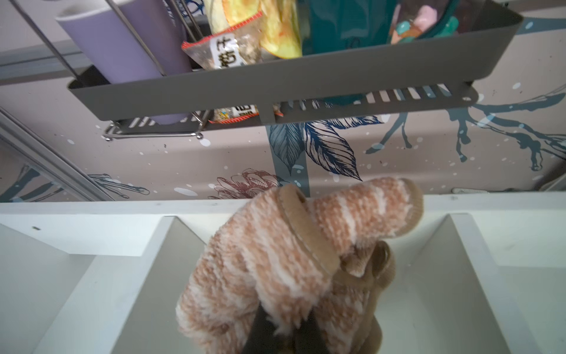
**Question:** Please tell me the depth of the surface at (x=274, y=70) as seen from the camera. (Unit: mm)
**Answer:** 172 millimetres

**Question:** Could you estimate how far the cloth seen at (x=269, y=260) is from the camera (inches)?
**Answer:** 2.8 inches

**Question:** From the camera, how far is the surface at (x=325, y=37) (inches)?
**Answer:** 6.5 inches

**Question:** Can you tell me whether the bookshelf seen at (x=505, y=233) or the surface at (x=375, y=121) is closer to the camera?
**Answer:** The bookshelf seen at (x=505, y=233)

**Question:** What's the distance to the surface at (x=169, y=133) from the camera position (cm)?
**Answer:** 22.6 centimetres

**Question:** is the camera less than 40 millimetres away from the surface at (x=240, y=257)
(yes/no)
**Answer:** No

